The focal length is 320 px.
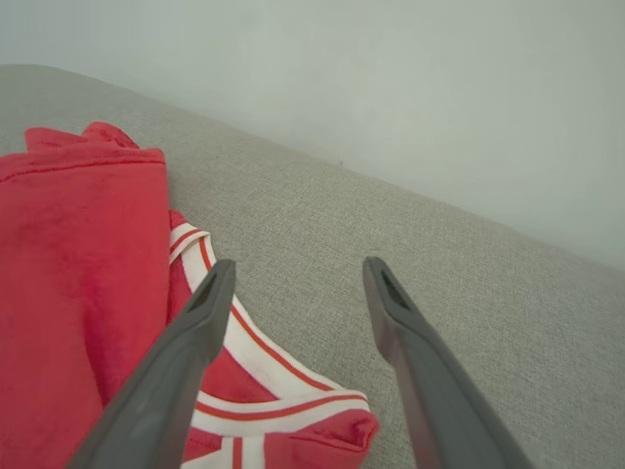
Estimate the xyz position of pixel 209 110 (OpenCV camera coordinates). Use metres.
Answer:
(-0.182, -0.218, 0.576)

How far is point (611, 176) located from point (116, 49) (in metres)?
0.79

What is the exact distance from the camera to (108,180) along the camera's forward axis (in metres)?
0.22

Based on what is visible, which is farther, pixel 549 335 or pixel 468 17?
pixel 468 17

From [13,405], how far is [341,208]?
24.1cm

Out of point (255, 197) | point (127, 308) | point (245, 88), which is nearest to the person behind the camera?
point (127, 308)

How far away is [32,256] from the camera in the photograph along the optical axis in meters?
0.16

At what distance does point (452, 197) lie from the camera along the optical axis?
0.47 metres

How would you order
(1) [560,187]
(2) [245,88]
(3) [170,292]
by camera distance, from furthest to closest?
(2) [245,88] → (1) [560,187] → (3) [170,292]

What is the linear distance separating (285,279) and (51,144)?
0.19 metres

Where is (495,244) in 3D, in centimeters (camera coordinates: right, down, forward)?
(16.2, 0.9, 28.0)

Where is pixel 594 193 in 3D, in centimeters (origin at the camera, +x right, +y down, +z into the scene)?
(34.9, -5.1, 38.8)

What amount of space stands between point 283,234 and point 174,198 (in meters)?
0.09

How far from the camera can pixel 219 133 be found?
365mm

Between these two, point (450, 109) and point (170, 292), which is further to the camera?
point (450, 109)

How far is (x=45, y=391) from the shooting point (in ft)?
0.40

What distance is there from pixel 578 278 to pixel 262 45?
478mm

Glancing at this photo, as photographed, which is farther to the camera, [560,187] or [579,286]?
[560,187]

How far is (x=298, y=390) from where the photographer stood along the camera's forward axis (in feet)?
0.53

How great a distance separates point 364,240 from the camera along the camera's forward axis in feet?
0.83

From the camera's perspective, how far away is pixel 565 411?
0.563 feet

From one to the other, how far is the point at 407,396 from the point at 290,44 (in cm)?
49.3

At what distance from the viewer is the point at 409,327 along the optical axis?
0.267 ft
